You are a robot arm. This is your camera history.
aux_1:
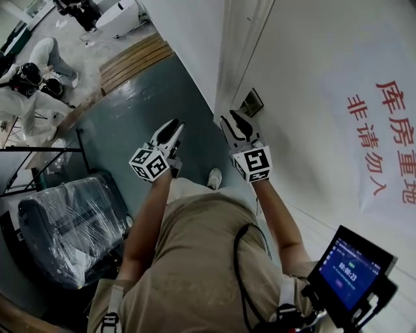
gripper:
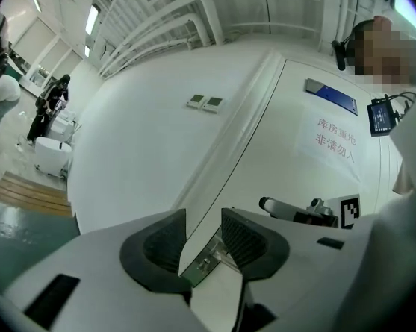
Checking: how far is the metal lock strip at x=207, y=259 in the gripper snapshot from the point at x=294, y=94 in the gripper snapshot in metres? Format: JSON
{"value_m": 0.726}

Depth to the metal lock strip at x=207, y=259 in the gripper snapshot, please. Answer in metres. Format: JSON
{"value_m": 0.321}

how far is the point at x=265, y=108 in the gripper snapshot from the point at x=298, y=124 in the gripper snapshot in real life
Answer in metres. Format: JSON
{"value_m": 0.145}

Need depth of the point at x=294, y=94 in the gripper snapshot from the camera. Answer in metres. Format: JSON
{"value_m": 0.374}

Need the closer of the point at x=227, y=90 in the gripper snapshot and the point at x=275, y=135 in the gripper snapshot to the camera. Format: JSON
{"value": "point at x=275, y=135 in the gripper snapshot"}

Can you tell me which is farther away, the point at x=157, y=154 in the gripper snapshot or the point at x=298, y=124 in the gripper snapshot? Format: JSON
{"value": "point at x=157, y=154 in the gripper snapshot"}

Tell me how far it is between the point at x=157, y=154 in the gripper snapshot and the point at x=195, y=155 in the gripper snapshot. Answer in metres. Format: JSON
{"value_m": 0.203}

